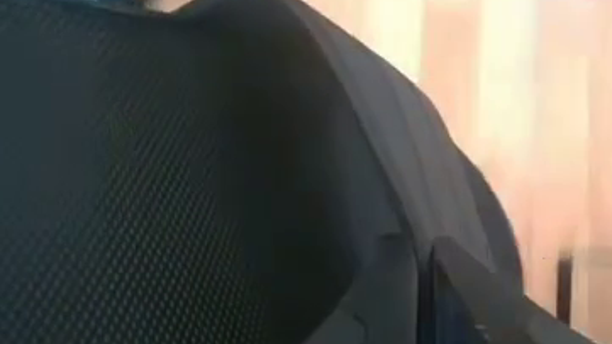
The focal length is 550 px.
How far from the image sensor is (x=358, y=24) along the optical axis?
0.40 m

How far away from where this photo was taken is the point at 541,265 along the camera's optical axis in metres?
0.39

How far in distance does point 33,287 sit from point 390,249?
7.0 centimetres

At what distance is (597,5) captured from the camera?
0.42 meters

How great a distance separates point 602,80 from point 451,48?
0.13 meters

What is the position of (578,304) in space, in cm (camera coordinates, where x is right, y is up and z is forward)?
(20.2, -9.8, 38.5)

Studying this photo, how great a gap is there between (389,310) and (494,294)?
15 millimetres

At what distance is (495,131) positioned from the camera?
397 mm

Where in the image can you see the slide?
(383,233)

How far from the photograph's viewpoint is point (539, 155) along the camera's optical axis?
1.308 feet

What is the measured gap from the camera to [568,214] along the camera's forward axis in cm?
39.4

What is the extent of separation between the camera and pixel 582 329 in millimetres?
382

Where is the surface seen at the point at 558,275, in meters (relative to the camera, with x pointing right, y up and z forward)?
(0.186, -0.077, 0.386)

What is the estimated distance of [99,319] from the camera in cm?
11.3

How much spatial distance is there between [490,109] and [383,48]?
0.303 feet

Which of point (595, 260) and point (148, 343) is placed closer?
point (148, 343)
